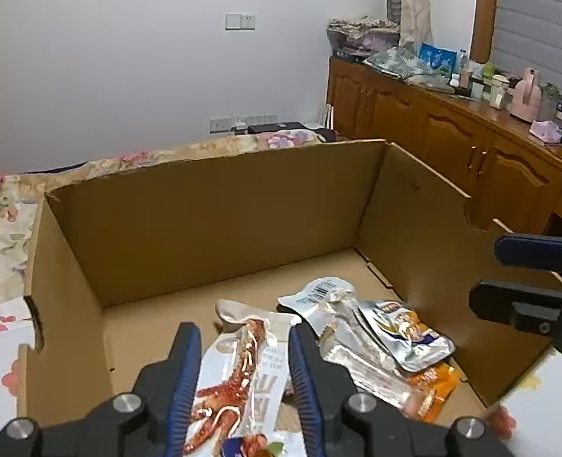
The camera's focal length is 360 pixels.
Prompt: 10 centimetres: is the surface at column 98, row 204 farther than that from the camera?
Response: Yep.

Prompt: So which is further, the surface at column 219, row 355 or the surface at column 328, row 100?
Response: The surface at column 328, row 100.

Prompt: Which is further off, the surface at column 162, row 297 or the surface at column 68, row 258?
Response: The surface at column 162, row 297.

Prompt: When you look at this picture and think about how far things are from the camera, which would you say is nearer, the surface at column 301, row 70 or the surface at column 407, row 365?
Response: The surface at column 407, row 365.

